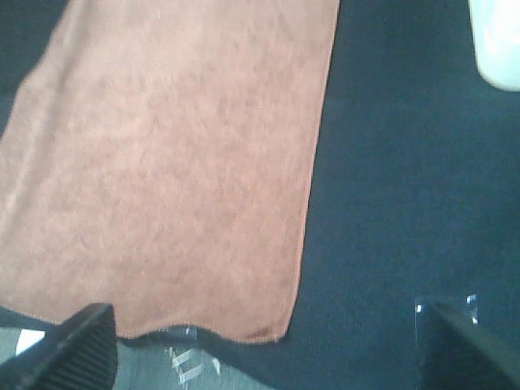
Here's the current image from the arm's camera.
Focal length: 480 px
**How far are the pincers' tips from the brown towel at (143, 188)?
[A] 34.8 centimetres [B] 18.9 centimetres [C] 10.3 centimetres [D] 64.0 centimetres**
A

